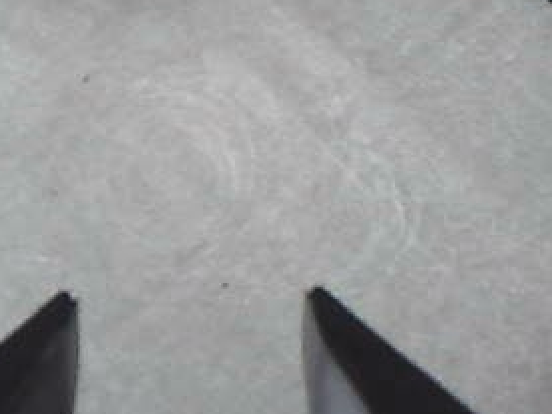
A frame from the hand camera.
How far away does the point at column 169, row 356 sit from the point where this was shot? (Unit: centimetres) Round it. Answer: Looks like 33 cm.
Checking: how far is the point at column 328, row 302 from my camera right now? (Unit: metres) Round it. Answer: Approximately 0.12 m.
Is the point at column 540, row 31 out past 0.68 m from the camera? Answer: No.
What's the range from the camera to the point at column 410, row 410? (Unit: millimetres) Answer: 93 mm, roughly.
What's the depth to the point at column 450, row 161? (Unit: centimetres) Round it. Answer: 33 cm or so.
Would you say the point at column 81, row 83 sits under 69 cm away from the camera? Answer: Yes.
